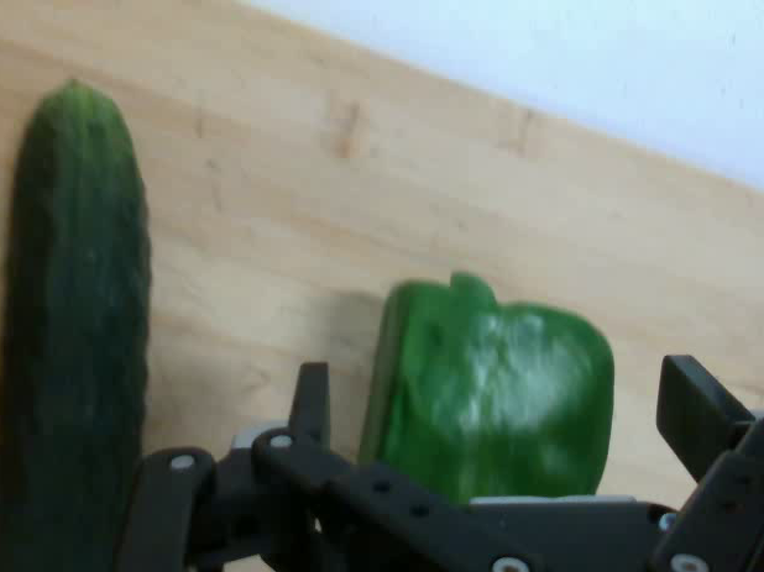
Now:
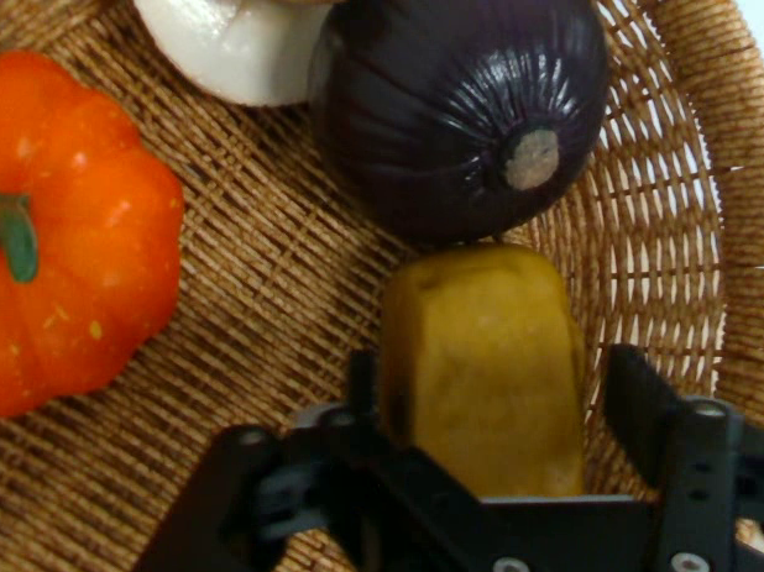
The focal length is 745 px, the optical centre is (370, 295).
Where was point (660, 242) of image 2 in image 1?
out of view
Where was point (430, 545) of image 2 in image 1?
on the gripper
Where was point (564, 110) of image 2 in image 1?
out of view
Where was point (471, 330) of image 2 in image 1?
out of view
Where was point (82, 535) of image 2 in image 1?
out of view
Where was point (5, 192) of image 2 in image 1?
out of view
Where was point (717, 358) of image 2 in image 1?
out of view
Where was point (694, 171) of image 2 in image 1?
out of view
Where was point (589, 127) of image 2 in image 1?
out of view
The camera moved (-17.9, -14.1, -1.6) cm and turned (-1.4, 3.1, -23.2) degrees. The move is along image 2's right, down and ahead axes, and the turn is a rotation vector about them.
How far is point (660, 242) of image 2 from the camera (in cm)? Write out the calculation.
Same point in image 1: out of view, so can't triangulate
Depth ≈ 23.0 cm
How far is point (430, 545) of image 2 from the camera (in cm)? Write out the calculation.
Same point in image 1: it moves with the camera, so can't triangulate
Depth ≈ 10.2 cm
